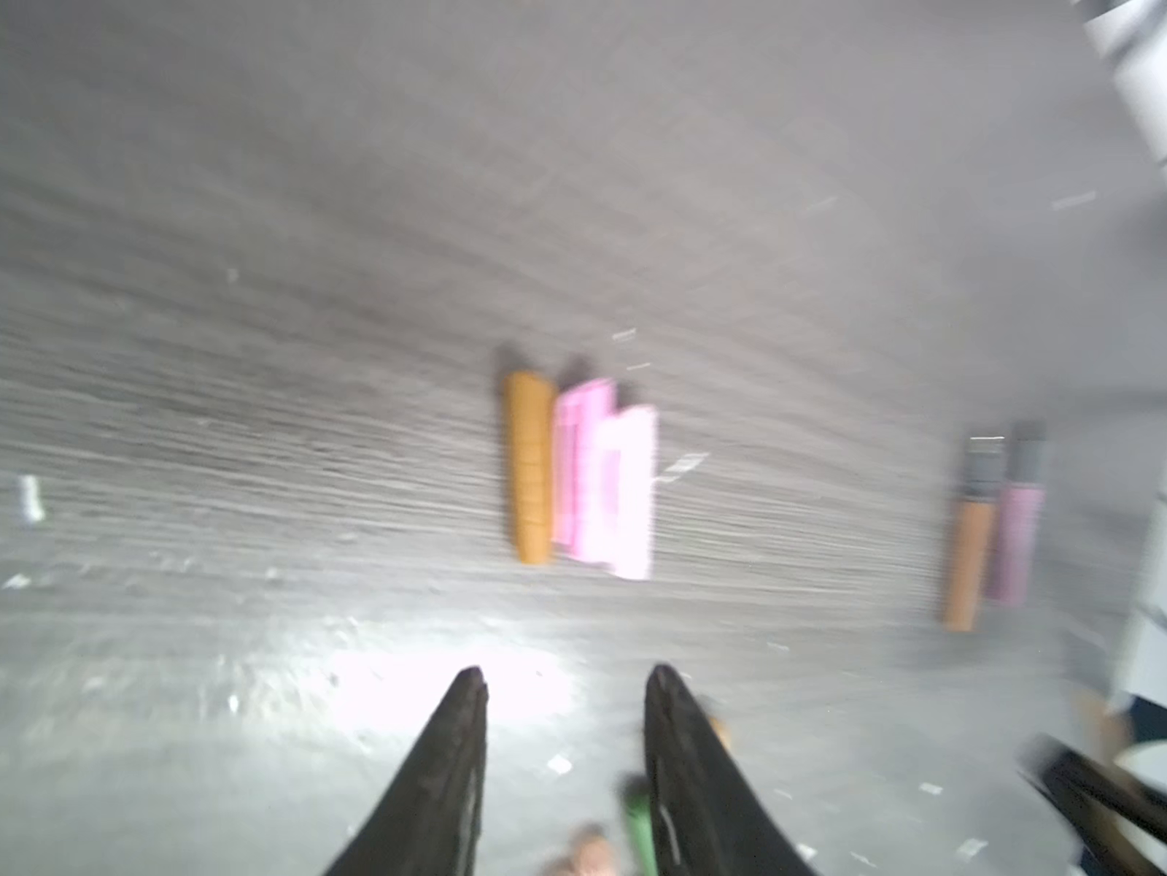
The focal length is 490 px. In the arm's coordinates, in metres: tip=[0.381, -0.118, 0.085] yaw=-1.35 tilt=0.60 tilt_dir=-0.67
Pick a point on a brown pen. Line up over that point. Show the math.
Brown pen: pixel (985, 463)
Spot straight below the gripper: (450, 562)
Error right in the image ~ 0.356 m
Error up in the image ~ -0.001 m
Image right, in the arm's axes = (cos(yaw), sin(yaw)) = (cos(-1.35), sin(-1.35)) = (0.219, -0.976)
Image up, in the arm's axes = (-sin(yaw), cos(yaw)) = (0.976, 0.219)
Move = error right * image right + error up * image up = 0.356 * (0.219, -0.976) + (-0.001) * (0.976, 0.219) = (0.077, -0.348) m
Target = tip + move = (0.381, -0.118) + (0.077, -0.348) = (0.458, -0.466) m
Length of the move = sqrt(0.077**2 + (-0.348)**2) = 0.356 m
Lined up before the move (within 0.02 m)? 0.356 >= 0.02, so no
